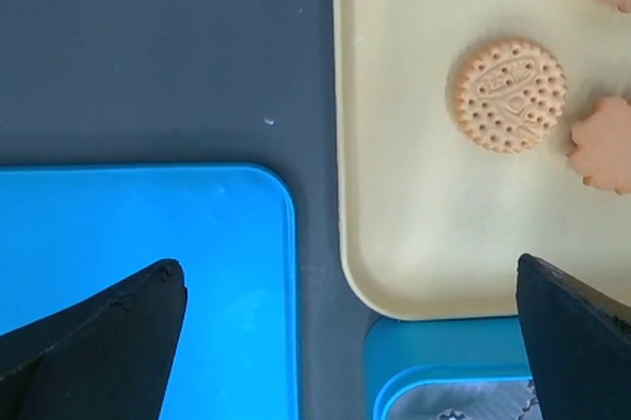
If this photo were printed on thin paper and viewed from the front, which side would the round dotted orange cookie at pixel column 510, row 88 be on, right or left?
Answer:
right
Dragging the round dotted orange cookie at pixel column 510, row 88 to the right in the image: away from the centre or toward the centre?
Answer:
away from the centre
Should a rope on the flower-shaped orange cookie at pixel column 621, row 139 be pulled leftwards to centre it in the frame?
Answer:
yes
